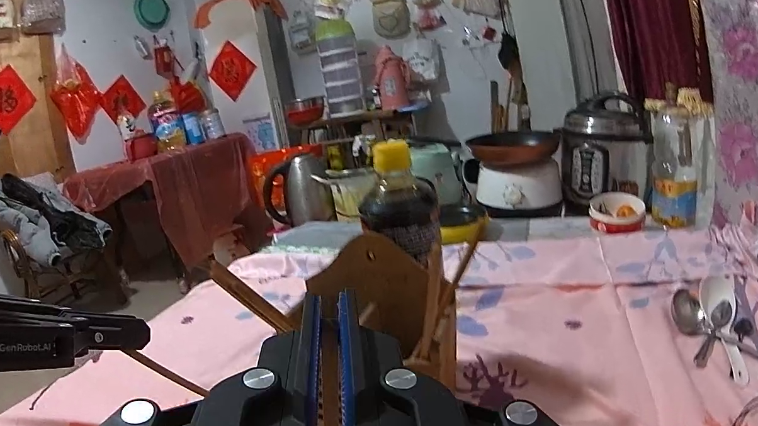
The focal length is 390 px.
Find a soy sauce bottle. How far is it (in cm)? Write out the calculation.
Pixel: (398, 209)
Edges: (369, 192), (438, 209)
Size in the image = √((438 − 369)² + (209 − 192)²) = 71 px
Real size ≈ 6.5 cm
Depth = focal length × real size ÷ size in the image = 390 × 6.5 ÷ 71 = 35.7 cm
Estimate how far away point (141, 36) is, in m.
2.683
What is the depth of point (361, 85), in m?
2.277
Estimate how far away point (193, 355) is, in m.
0.517
